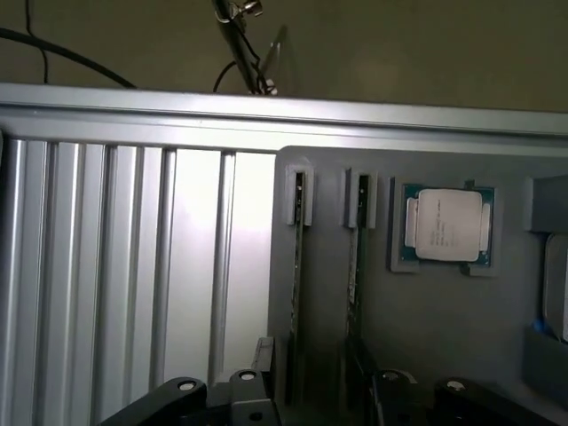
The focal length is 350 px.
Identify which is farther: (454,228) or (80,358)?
(80,358)

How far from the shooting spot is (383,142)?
226 mm

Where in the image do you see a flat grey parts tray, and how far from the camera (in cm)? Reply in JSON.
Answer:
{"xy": [427, 338], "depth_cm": 21.9}

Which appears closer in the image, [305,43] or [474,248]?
[474,248]

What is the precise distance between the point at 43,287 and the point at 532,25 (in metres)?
1.396

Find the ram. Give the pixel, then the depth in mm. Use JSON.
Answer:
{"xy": [295, 266], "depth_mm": 215}

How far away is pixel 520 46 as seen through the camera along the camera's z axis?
1062mm

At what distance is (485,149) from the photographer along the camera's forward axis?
0.734 ft

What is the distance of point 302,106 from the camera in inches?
9.02

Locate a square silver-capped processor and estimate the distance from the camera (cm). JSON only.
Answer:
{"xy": [446, 225], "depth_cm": 20.6}

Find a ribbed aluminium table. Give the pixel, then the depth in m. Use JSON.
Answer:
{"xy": [114, 266], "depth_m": 0.234}

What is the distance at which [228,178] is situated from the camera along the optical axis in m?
0.233

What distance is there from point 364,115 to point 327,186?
5.4 centimetres

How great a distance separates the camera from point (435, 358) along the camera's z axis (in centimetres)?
21.9

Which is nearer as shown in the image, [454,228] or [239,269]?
[454,228]

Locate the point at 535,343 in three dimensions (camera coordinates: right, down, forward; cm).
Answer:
(15.1, 7.6, 20.7)

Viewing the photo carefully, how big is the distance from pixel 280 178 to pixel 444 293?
4.94 inches

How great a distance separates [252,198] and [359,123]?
0.086 meters

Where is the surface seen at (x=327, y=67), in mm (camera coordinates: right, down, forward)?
(135, -463, 1074)

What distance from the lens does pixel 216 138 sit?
0.231 metres

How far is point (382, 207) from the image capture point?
216mm
